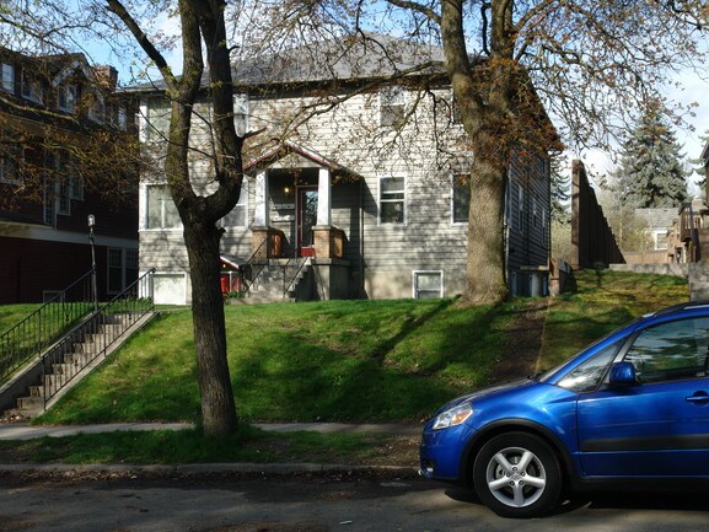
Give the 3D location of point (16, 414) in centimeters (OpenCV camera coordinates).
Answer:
(-577, 254, 1382)

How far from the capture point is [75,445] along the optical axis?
10.5 metres

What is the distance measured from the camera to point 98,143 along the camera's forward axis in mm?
11637

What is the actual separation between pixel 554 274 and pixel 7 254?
59.1 feet

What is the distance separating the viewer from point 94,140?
1242cm

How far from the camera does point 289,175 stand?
25.0 m

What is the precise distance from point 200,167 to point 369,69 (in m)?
6.16

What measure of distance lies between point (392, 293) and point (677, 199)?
2342 inches

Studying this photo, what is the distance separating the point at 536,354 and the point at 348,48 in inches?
287

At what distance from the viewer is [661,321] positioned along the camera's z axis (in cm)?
655

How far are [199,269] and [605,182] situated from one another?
8.90 meters

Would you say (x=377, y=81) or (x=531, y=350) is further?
(x=377, y=81)

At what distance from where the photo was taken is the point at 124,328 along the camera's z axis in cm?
1635

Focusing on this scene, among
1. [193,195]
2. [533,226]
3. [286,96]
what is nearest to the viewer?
[193,195]

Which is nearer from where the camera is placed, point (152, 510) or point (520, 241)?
point (152, 510)

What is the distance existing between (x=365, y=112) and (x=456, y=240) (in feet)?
15.7

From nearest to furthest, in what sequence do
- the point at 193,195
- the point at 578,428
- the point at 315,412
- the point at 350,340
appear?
1. the point at 578,428
2. the point at 193,195
3. the point at 315,412
4. the point at 350,340

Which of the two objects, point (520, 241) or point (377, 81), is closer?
point (377, 81)

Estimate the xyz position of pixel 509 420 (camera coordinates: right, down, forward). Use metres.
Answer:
(1.24, 1.24, 6.51)

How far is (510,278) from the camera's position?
2553cm

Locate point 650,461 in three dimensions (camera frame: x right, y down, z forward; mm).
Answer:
(2266, 1495, 6215)

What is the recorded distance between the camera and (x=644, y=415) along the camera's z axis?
6.22 meters

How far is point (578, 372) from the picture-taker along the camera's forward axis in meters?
6.58
